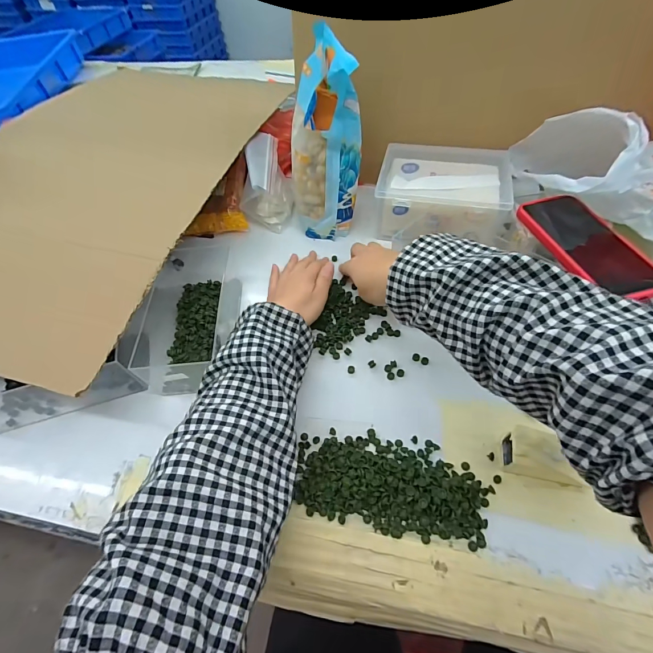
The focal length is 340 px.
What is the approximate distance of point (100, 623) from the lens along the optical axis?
6.64 inches

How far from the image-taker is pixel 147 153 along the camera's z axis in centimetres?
59.6

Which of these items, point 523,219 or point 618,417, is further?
point 523,219

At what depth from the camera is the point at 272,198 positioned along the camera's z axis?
21.69 inches

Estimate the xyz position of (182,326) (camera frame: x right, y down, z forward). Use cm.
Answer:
(-18.8, 0.0, 44.4)

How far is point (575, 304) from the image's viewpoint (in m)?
0.231

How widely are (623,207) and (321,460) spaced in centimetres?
47.3

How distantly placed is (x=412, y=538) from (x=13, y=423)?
1.508 ft

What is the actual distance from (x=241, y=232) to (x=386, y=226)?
23.7cm

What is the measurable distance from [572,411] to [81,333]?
569 millimetres

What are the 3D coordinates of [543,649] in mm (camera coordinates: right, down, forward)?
(167, 250, 263)

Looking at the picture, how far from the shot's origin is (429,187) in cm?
47.4

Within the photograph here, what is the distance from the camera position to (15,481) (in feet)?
1.195

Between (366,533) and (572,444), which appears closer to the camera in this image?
(572,444)

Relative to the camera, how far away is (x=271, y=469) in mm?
274

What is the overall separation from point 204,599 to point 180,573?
21 mm

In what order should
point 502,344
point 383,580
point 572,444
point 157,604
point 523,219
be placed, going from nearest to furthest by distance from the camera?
point 157,604
point 572,444
point 502,344
point 383,580
point 523,219

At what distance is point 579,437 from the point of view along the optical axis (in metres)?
0.202

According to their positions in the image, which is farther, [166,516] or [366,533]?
[366,533]

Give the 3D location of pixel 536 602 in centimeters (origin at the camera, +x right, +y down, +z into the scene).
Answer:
(17.2, 22.6, 27.8)

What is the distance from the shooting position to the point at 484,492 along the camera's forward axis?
324mm

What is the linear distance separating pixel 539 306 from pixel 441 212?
0.276 meters

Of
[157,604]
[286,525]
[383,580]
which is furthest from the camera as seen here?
[286,525]
